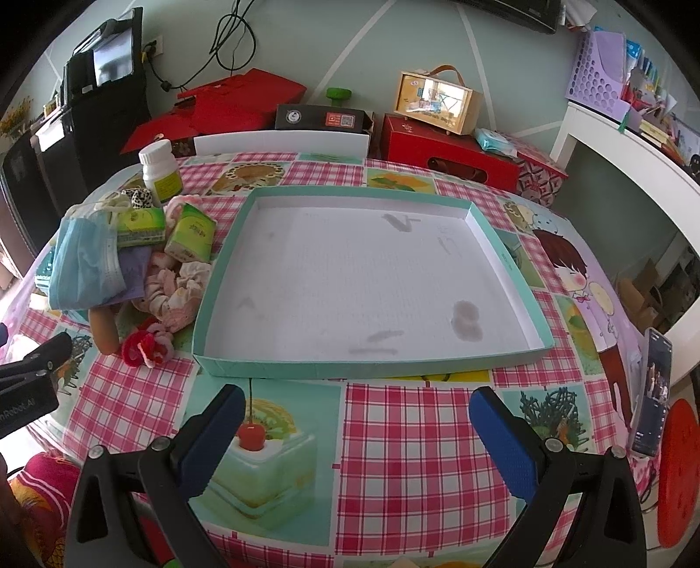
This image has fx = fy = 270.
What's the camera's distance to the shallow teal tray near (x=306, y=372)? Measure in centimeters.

17.2 cm

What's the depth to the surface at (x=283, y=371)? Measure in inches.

6.7 in

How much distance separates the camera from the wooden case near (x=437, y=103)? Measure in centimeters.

49.3 cm

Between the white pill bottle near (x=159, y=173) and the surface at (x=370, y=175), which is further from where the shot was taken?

the surface at (x=370, y=175)

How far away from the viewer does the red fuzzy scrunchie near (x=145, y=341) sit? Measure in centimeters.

15.8 cm

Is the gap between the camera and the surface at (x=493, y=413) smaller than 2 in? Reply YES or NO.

NO

